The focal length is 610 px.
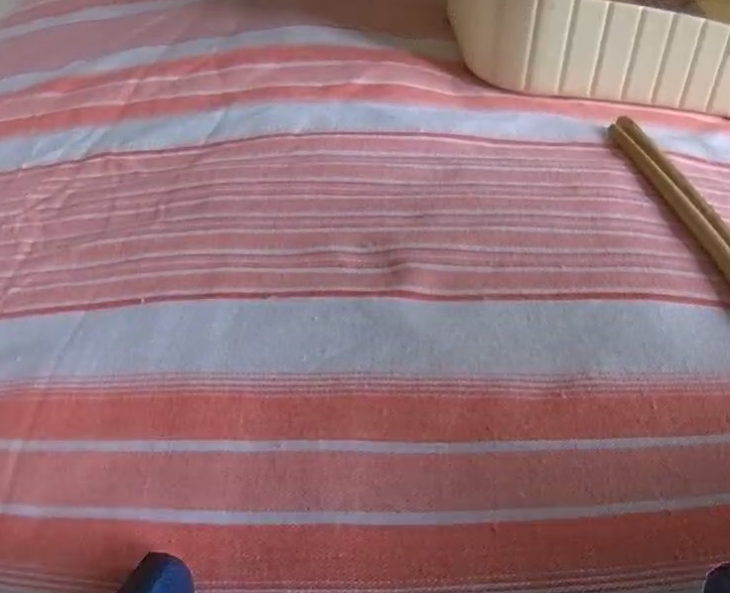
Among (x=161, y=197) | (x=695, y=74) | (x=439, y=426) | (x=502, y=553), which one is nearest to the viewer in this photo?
(x=502, y=553)

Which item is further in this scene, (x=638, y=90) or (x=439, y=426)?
(x=638, y=90)

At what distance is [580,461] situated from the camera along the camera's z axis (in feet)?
0.407

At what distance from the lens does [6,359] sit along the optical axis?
151mm

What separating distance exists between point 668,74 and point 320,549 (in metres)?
0.240

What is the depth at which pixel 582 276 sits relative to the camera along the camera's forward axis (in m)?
0.166

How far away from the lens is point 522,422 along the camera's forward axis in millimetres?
132

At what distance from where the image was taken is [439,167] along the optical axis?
8.05 inches

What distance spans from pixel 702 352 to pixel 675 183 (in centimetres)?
7.6

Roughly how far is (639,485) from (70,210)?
194 millimetres

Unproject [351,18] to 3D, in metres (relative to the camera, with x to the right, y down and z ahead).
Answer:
(-0.011, -0.152, 0.310)

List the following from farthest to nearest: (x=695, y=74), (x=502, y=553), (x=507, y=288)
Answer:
(x=695, y=74) > (x=507, y=288) > (x=502, y=553)

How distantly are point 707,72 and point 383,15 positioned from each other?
6.73 inches

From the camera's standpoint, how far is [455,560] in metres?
0.110

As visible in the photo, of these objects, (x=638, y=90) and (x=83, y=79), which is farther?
(x=83, y=79)

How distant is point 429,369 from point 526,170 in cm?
9.4

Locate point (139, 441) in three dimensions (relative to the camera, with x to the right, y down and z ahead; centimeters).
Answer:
(-5.2, 3.1, 13.1)

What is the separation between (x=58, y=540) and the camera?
11.4 centimetres

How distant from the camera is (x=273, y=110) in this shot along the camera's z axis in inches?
9.27

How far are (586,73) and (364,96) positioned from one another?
0.310 ft

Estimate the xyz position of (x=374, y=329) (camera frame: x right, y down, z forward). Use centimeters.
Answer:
(0.2, 0.8, 15.3)

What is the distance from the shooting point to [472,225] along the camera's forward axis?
18.1 cm

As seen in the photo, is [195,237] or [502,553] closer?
[502,553]
